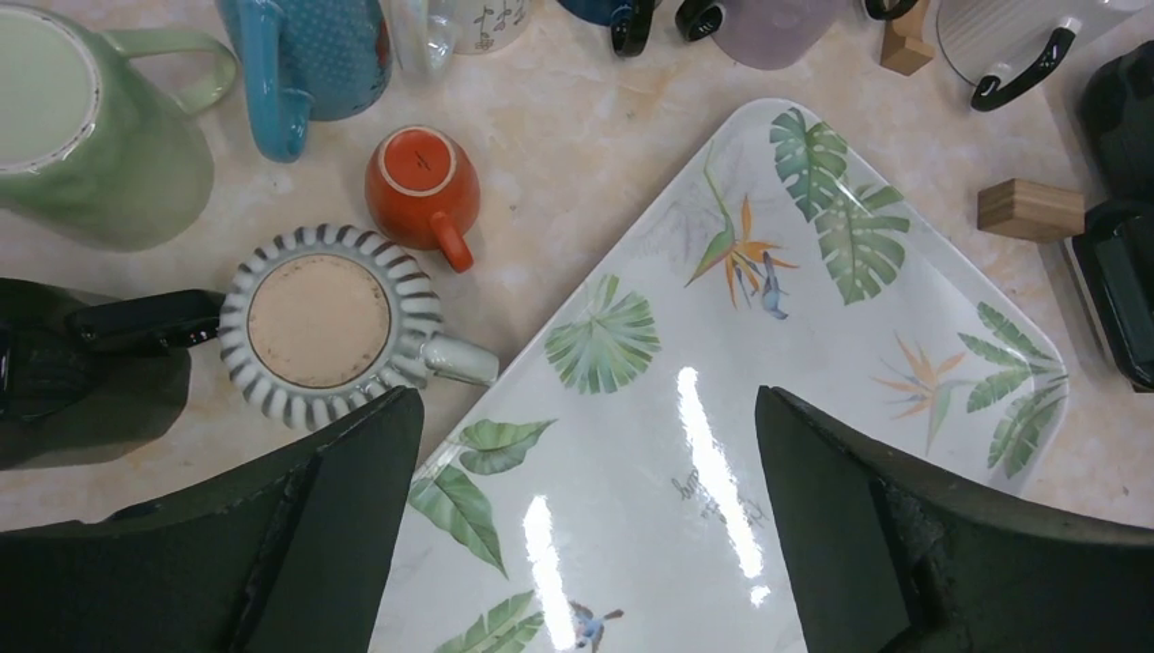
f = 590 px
1. Does the wooden block @ (1032, 211) have a width smaller than 2 centimeters?
[A] Yes
[B] No
B
2. Left or right: which way does the wooden block @ (1032, 211) travel to reach the leaf-print tray @ (587, 543) in this shot?
[A] right
[B] left
B
3. Which way along the image's horizontal axis does the wooden block @ (1032, 211) need to go to meet the orange mug? Choose left or right.
[A] right
[B] left
B
4. Judging by the image, which way, down or up, should the leaf-print tray @ (587, 543) go to reach the wooden block @ (1032, 211)?
[A] up
[B] down
A
5. To be placed on the orange mug, does the leaf-print tray @ (587, 543) have to go down or up in the frame?
[A] down
[B] up
B
